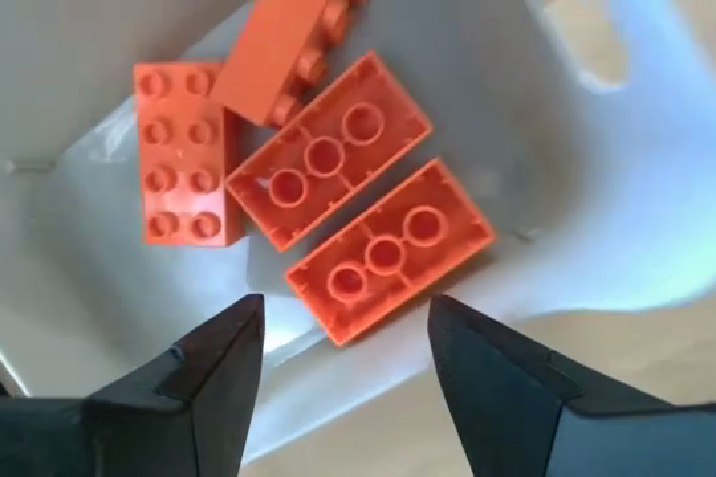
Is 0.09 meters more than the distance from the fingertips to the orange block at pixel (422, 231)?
yep
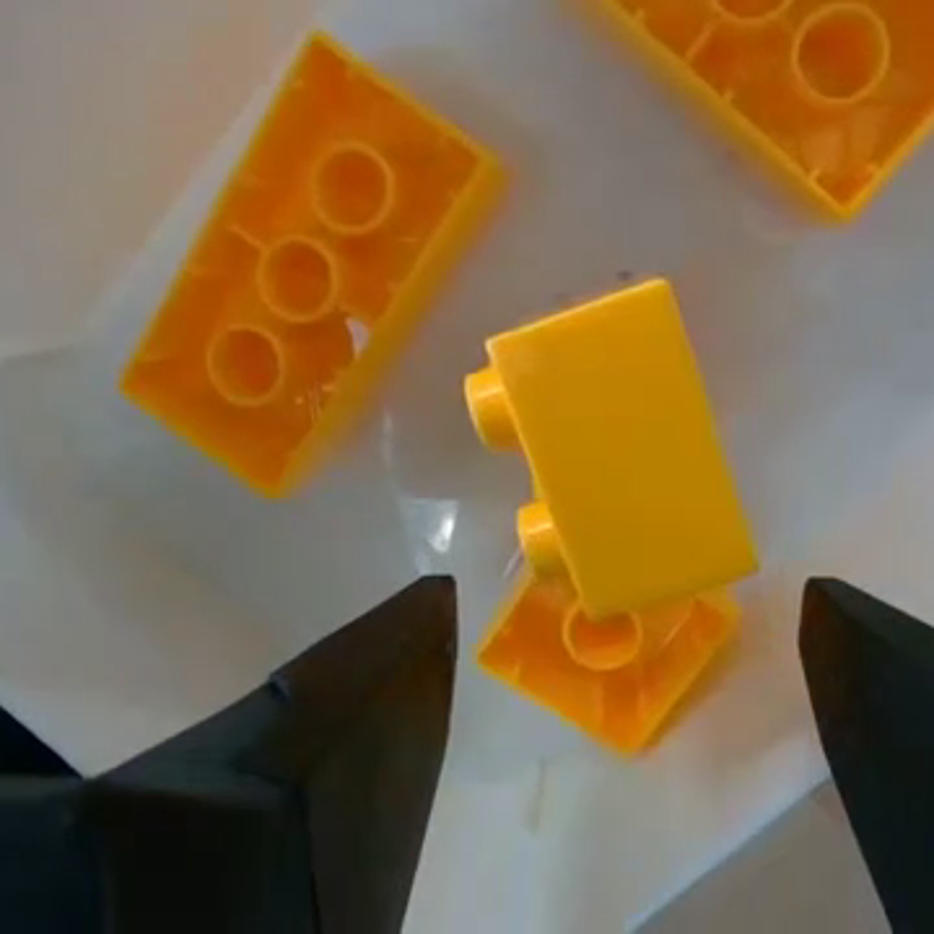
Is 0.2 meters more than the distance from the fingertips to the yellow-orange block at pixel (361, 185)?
yep
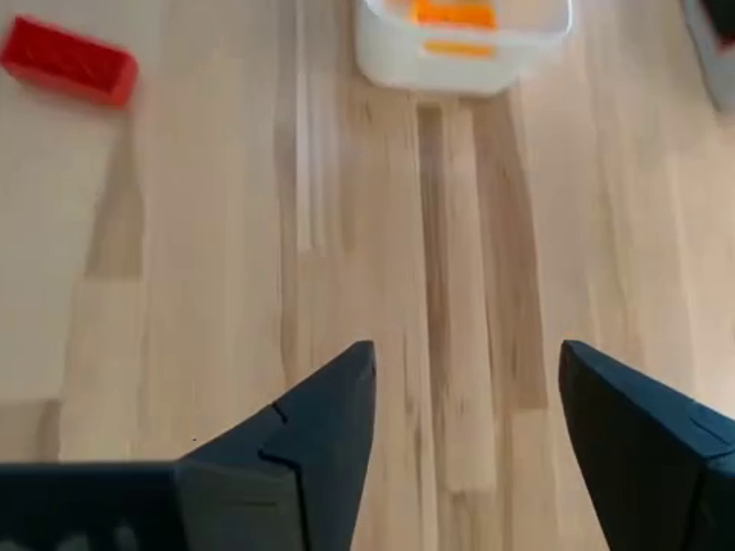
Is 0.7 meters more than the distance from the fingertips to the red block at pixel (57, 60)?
yep
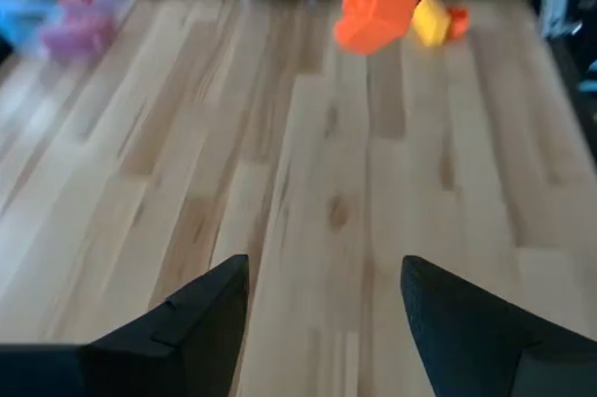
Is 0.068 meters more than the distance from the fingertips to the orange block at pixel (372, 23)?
nope
